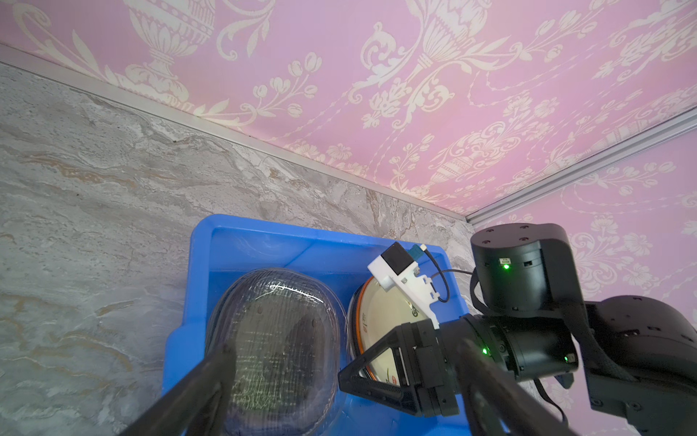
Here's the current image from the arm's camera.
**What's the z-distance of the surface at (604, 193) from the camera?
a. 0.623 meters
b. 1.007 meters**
a

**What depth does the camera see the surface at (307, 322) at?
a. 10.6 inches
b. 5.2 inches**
a

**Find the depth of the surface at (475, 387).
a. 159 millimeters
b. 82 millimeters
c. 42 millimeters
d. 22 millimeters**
b

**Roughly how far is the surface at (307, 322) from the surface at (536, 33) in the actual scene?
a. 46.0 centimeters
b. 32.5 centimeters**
a

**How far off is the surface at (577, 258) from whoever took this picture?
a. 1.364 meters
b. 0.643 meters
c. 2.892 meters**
b

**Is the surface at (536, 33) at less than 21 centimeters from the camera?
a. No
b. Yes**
a

